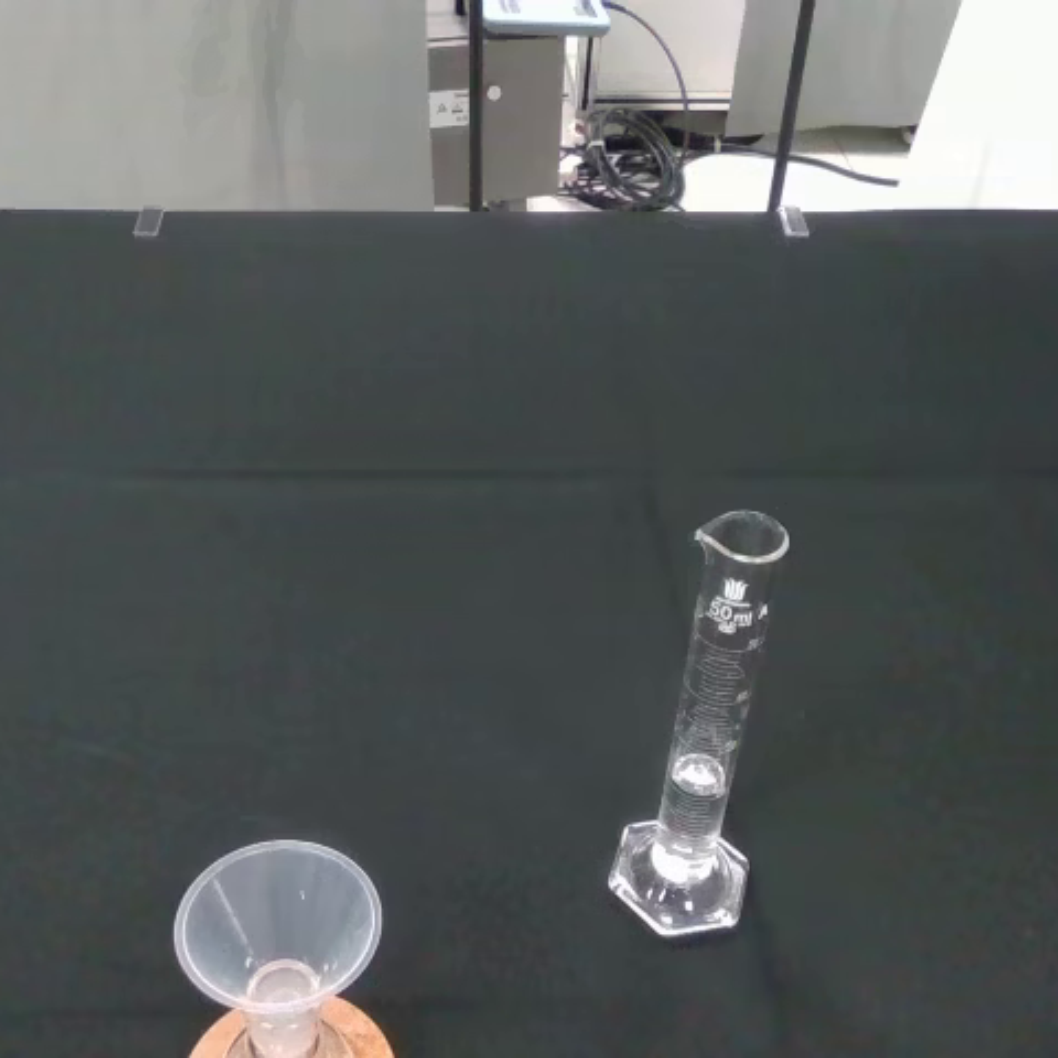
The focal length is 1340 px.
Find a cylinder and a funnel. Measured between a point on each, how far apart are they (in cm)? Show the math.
Cylinder: pixel (715, 730), depth: about 51.9 cm
Funnel: pixel (281, 922), depth: about 43.9 cm
Gap in the image plane: about 16.4 cm
Depth gap = 51.9 - 43.9 = 8.0 cm
Distance = sqrt(gap in the image plane^2 + depth gap^2) = sqrt(16.4^2 + 8.0^2) = 18.2 cm
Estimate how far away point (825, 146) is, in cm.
275.2
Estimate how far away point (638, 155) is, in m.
2.730
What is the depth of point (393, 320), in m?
0.942
